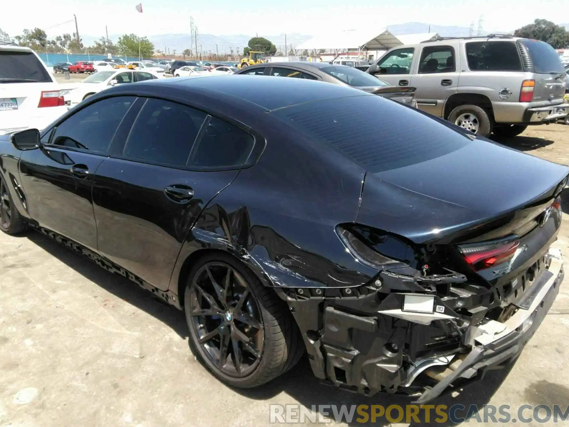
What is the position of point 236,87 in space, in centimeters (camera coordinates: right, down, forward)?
(-31, -81, 288)

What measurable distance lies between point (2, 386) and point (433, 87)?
335 inches

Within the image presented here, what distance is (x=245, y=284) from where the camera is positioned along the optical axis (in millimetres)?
2273

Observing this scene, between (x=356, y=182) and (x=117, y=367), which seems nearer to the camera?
(x=356, y=182)

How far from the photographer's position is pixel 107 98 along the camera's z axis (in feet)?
10.8

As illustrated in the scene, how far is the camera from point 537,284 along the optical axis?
243 cm

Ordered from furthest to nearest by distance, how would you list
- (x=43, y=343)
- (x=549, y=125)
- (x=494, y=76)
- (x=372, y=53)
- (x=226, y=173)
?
1. (x=372, y=53)
2. (x=549, y=125)
3. (x=494, y=76)
4. (x=43, y=343)
5. (x=226, y=173)

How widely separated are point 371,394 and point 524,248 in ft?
3.24

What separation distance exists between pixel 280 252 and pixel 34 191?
108 inches

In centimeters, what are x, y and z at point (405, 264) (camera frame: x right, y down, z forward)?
(49, 21, 183)

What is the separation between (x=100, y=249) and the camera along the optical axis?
10.5 ft

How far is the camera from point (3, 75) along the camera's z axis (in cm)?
673

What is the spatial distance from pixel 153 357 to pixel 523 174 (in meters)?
2.38

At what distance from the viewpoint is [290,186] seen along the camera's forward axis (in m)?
2.16

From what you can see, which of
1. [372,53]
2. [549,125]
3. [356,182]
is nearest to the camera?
[356,182]

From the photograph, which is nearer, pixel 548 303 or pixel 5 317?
pixel 548 303

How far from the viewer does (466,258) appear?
1.85 meters

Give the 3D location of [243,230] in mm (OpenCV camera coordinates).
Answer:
(-202, 82, 2216)

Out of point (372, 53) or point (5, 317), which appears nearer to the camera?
point (5, 317)

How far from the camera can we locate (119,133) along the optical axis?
310cm

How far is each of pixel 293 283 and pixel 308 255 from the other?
0.50ft

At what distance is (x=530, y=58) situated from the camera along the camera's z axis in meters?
7.91

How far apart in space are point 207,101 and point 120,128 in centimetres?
83
